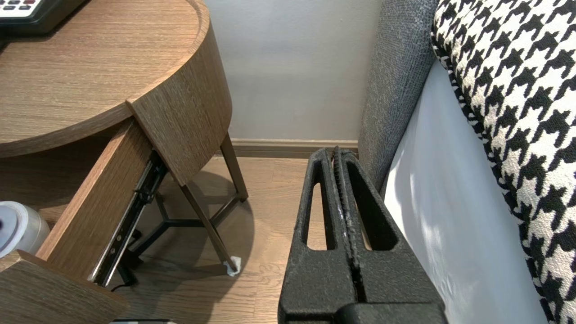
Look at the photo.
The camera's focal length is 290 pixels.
Between point (x=534, y=53) and point (x=144, y=147), the more distant from the lens is point (x=144, y=147).
In camera coordinates, point (x=523, y=31) has a depth of 17.9 centimetres.
From where the picture was taken, point (x=545, y=108) is about 15.5 centimetres away.
Going straight from point (x=548, y=32) to point (x=529, y=94) covers 3.6 centimetres.
